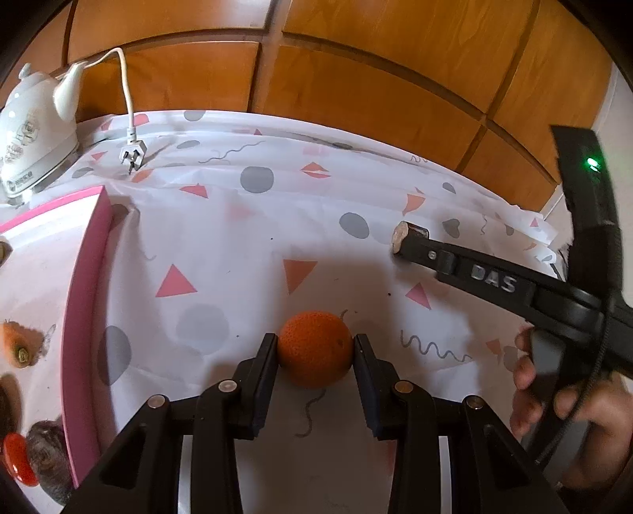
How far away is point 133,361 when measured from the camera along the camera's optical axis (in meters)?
0.090

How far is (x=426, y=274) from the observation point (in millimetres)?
212

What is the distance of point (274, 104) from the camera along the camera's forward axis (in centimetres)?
28.9

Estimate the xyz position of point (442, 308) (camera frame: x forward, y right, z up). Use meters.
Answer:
(0.189, 0.112, -0.029)

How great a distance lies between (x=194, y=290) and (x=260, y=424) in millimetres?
96

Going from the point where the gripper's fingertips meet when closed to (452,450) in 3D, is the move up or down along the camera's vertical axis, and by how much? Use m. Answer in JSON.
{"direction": "down", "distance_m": 0.025}

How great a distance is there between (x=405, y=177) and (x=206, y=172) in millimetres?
266

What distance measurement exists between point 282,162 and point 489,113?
39.5cm

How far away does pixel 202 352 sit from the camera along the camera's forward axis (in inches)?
4.59

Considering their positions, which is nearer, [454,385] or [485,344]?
[454,385]

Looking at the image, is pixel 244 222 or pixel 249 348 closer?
pixel 249 348

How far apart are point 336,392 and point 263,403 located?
0.056 m

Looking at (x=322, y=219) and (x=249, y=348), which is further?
(x=322, y=219)

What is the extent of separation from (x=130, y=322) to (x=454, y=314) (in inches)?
9.44

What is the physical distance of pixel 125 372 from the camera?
0.084m

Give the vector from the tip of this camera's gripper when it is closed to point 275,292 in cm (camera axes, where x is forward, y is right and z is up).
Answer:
(2.4, -2.5, 2.4)

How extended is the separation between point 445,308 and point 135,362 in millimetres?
227

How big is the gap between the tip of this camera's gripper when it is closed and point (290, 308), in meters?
0.028

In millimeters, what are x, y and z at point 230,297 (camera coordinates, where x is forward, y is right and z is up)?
(143, -51, -13)

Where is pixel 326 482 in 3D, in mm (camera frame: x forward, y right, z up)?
(88, 6, -102)

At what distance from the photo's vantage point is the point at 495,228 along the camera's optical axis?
0.281 metres

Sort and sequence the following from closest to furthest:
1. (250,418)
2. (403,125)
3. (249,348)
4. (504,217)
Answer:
(250,418) < (249,348) < (403,125) < (504,217)

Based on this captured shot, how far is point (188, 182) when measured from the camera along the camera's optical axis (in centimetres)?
19.0

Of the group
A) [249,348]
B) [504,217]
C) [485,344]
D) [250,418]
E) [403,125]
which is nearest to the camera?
[250,418]

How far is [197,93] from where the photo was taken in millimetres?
251

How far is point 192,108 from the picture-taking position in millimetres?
269

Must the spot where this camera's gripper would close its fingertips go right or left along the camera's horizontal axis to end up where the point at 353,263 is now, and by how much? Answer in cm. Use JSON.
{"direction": "right", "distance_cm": 3.2}
